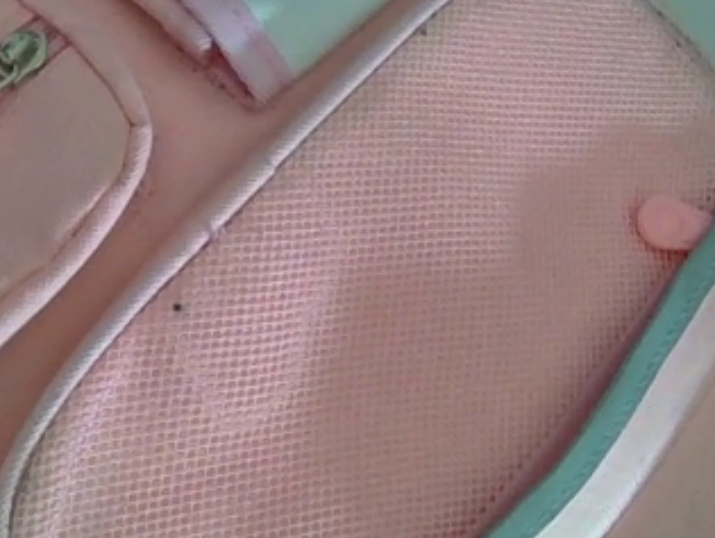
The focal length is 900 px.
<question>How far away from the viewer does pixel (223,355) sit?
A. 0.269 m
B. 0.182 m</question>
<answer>B.</answer>
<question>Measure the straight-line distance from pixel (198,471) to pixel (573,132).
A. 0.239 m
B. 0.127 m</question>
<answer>B.</answer>
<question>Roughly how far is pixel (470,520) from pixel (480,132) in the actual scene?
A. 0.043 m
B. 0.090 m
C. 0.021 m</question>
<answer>B.</answer>
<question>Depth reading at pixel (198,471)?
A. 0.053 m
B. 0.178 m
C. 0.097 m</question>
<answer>B.</answer>
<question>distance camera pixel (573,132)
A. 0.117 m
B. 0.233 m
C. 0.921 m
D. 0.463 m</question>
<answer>B.</answer>
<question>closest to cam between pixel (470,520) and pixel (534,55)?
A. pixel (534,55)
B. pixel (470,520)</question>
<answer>B.</answer>
